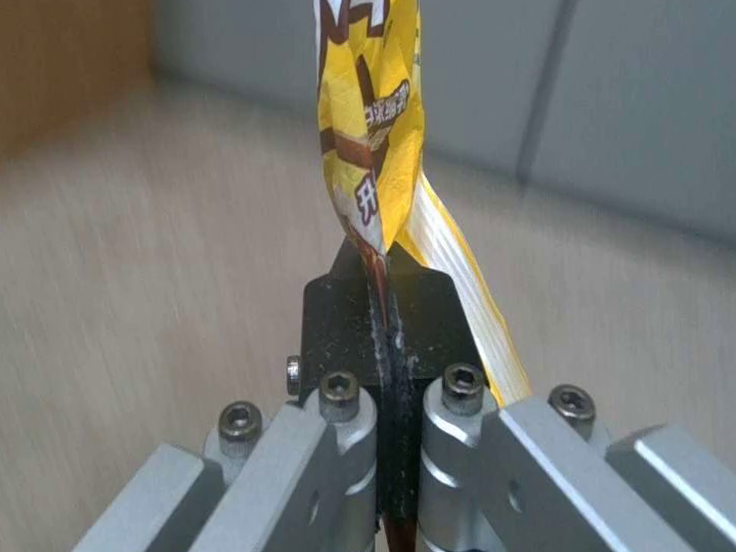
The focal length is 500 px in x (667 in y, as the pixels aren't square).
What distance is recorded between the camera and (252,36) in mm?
629

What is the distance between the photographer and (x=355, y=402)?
0.312 ft

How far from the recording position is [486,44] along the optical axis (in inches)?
23.78

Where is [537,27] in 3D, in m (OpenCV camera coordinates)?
(0.197, -0.218, 0.592)

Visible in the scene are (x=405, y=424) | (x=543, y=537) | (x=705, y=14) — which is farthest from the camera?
(x=705, y=14)

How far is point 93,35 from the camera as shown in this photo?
1.808 feet

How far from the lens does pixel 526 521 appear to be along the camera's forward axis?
0.263 ft

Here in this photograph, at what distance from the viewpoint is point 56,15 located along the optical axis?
0.487m

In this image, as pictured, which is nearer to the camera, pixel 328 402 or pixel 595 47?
pixel 328 402

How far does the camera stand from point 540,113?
2.056ft

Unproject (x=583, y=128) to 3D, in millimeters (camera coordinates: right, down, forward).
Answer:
(262, -136, 627)

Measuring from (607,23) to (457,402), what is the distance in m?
0.596

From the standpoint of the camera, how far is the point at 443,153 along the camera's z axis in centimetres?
65.8

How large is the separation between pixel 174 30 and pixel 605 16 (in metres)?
0.530

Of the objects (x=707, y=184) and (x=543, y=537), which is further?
(x=707, y=184)

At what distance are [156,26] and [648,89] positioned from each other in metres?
0.619

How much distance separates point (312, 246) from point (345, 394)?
1.202ft
